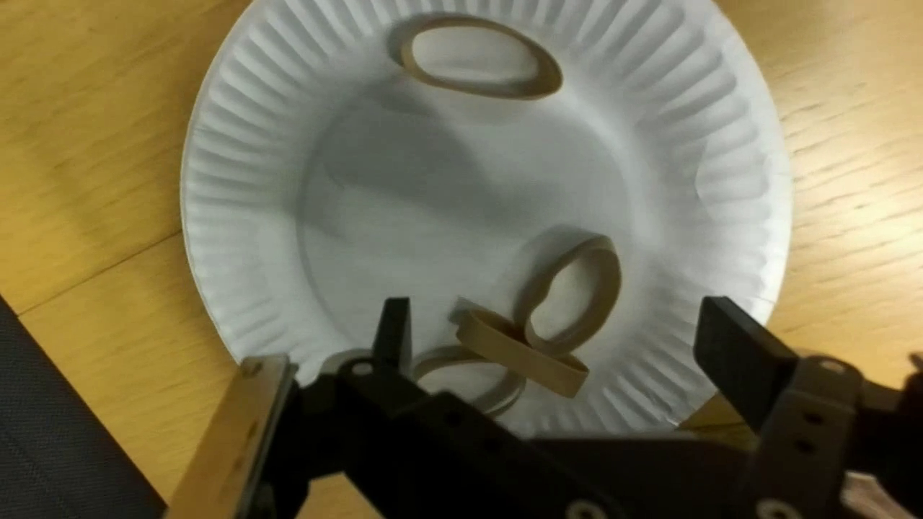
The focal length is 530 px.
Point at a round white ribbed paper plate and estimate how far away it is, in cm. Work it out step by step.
Pixel: (370, 195)
Opposite edges: (183, 217), (789, 217)
Span in pixels = 789 - 183 = 606 px
Actual span ≈ 23.1 cm
Distance from the camera = focal length * actual span / span in pixels = 530 * 23.1 / 606 = 20.2 cm
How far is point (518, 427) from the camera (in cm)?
23.6
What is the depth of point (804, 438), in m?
0.087
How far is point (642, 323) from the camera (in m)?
0.213
